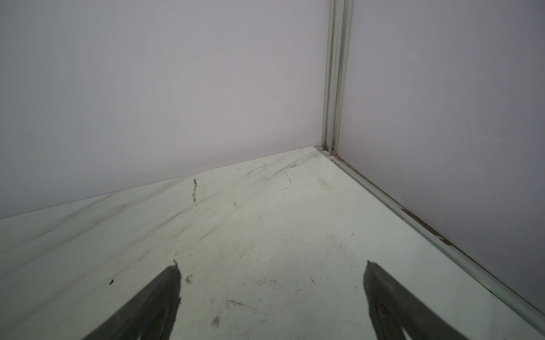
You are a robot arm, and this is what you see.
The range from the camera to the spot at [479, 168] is 231 millimetres.
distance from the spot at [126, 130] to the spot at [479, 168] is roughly 535 millimetres
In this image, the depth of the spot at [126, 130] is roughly 350 millimetres.
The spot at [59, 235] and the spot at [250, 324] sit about 315 millimetres from each other.
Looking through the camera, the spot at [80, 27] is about 278 millimetres away.
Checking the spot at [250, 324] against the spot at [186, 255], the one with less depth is the spot at [250, 324].
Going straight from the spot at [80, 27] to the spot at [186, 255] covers 343 millimetres.
